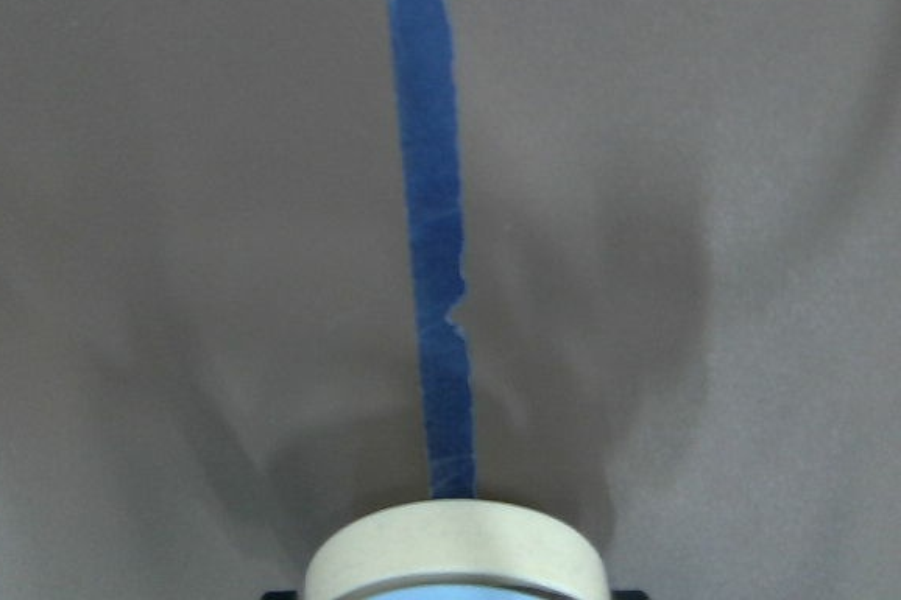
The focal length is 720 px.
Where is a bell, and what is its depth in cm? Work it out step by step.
Pixel: (448, 558)
Edges: (318, 549), (594, 549)
Apparent span = 594 - 318 = 276 px
True span ≈ 5.1 cm
Distance = focal length * true span / apparent span = 720 * 5.1 / 276 = 13.3 cm
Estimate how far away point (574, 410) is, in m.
0.147
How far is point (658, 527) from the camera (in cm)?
15.7
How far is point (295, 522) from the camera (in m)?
0.166
